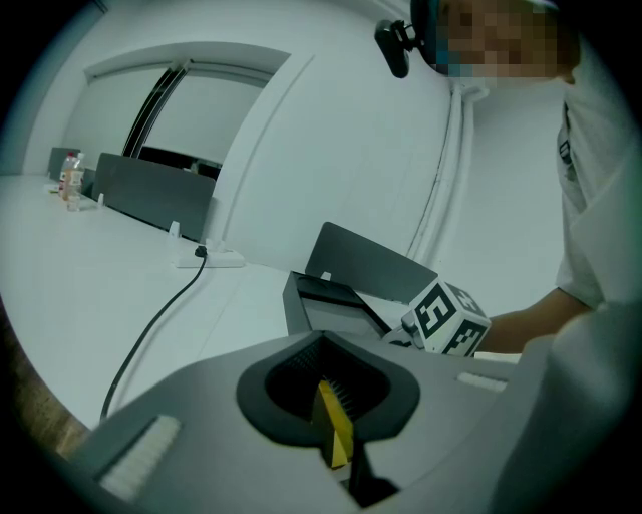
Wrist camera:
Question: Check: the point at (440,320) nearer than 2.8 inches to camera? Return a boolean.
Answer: false

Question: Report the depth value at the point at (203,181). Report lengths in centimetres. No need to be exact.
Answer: 43 centimetres

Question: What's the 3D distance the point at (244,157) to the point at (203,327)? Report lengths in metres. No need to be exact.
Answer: 0.62 metres

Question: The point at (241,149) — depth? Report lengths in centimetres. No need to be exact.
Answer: 50 centimetres

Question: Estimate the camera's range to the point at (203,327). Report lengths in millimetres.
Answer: 203 millimetres

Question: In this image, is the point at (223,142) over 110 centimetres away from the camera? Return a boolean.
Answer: false

